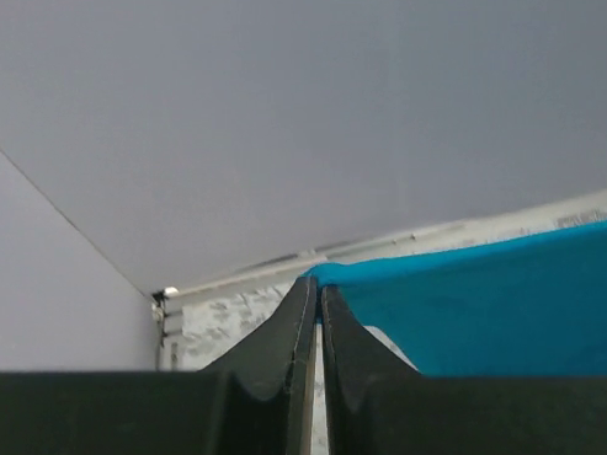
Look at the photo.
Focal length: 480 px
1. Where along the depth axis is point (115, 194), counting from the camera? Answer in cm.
52.0 cm.
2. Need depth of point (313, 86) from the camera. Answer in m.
0.461 m.
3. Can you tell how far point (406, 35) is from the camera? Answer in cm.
43.4 cm.
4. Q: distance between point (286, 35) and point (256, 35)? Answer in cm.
2.5 cm.
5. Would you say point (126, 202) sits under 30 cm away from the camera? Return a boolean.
False
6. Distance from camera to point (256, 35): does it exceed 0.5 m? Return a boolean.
False
